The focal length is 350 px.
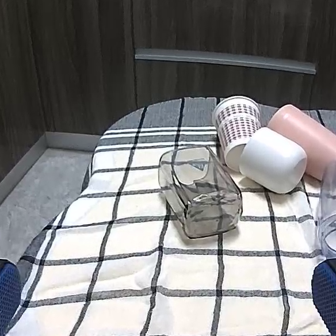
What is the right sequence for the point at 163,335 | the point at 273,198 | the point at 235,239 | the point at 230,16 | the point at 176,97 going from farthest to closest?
the point at 176,97 → the point at 230,16 → the point at 273,198 → the point at 235,239 → the point at 163,335

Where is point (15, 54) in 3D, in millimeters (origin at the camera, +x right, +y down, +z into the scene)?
(-517, -380, 1074)

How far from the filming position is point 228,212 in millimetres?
354

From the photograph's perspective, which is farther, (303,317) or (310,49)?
(310,49)

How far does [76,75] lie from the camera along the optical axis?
1210 mm

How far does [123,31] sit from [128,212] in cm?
85.3

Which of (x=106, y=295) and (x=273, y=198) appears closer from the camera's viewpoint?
(x=106, y=295)

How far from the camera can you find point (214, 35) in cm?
104.2

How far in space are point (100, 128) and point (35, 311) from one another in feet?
3.54

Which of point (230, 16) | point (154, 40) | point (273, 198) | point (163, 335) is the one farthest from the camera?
point (154, 40)

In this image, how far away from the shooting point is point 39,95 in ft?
4.20

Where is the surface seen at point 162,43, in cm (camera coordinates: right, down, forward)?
(-1.9, -39.8, 109.0)

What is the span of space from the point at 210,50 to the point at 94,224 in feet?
2.77

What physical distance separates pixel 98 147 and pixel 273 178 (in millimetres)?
256

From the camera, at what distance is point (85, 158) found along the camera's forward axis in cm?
137.0

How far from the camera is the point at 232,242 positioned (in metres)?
0.36

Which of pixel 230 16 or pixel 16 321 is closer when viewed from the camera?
pixel 16 321

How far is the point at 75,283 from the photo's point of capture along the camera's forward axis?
0.32m

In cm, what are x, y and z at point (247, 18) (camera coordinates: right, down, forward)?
(24.3, -45.3, 99.0)

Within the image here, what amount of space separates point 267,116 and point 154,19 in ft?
2.04

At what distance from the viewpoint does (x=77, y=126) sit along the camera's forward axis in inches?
52.39

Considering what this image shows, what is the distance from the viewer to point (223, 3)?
0.98 meters

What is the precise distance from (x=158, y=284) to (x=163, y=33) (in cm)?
92.3
